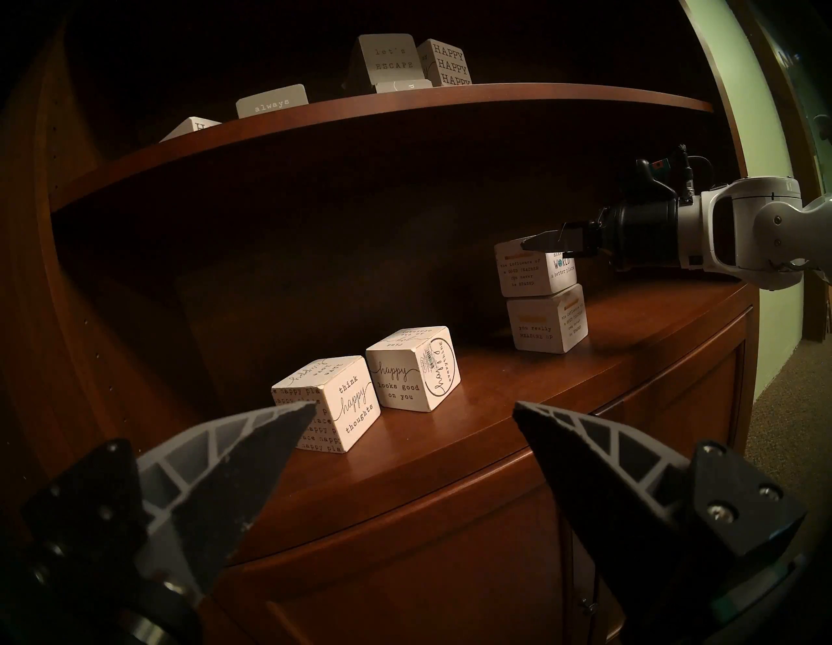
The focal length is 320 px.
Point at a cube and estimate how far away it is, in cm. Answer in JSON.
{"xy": [339, 384], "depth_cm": 31.6}
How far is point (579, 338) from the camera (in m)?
0.418
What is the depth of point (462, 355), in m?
0.489
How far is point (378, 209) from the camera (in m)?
0.522
